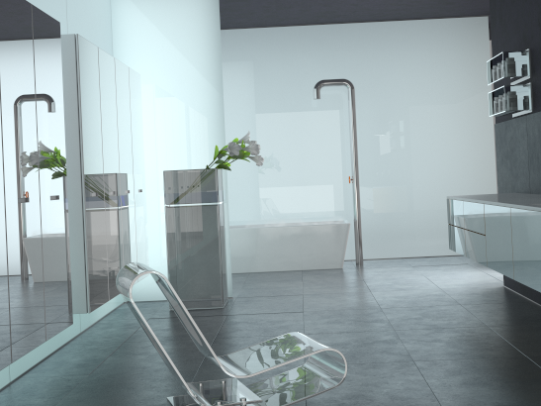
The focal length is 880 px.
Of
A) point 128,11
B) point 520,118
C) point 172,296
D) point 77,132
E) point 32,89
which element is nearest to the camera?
point 172,296

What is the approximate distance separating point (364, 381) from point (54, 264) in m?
2.24

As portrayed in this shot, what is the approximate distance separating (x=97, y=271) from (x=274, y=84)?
7.23 meters

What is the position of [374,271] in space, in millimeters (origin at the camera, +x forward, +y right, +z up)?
(12206, 1442, -951)

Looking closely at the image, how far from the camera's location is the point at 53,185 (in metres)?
6.09

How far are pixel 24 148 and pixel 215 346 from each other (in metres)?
2.60

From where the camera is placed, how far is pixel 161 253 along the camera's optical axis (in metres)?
10.2

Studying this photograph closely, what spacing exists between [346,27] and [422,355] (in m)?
8.32

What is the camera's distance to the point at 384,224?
13.9 m

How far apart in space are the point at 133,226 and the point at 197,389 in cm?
371

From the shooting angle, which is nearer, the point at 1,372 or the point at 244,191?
the point at 1,372

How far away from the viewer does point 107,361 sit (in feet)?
22.5

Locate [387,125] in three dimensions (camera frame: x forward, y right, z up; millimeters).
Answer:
(13877, 1855, 1235)

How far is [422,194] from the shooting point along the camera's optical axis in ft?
45.6

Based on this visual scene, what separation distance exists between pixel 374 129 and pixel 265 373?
8264 mm

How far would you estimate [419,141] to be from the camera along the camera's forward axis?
1387cm

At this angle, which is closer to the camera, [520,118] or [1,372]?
[1,372]

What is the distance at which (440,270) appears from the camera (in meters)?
12.0

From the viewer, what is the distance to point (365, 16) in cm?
1340

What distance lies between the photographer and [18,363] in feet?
21.1

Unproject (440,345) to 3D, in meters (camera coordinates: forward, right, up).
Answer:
(6.85, 1.32, -1.10)

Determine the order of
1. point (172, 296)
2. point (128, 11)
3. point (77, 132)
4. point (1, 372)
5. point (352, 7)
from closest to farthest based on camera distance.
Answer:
point (172, 296)
point (1, 372)
point (77, 132)
point (128, 11)
point (352, 7)

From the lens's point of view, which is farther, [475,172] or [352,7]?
[475,172]
